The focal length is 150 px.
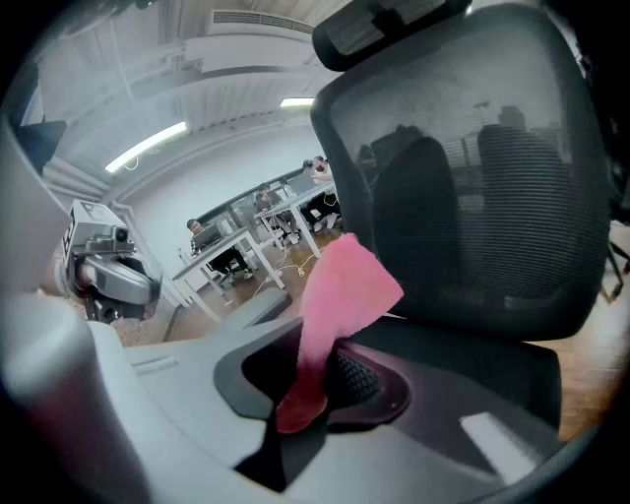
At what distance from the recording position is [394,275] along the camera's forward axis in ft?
0.765

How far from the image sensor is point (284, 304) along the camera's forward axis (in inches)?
9.90

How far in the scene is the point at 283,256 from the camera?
229.5cm

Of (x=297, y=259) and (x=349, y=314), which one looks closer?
(x=349, y=314)

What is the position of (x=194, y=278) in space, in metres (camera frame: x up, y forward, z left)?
(-0.551, 2.419, 2.398)

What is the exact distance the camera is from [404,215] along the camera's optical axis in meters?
0.195

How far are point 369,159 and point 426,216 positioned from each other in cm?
12.2

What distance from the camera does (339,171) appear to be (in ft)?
0.844

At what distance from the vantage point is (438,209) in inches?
6.16

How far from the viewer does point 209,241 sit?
155.1 cm

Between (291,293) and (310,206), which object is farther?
(310,206)

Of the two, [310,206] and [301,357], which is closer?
[301,357]

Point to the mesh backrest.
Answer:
(473,187)

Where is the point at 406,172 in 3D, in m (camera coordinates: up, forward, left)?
(0.107, 0.174, -0.124)

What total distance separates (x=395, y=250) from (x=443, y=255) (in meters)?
0.072

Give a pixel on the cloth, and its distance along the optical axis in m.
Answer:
[345, 286], 0.103 m

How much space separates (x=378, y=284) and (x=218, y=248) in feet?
4.414

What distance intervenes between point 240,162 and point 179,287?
115.06 inches

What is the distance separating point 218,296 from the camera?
79.61 inches
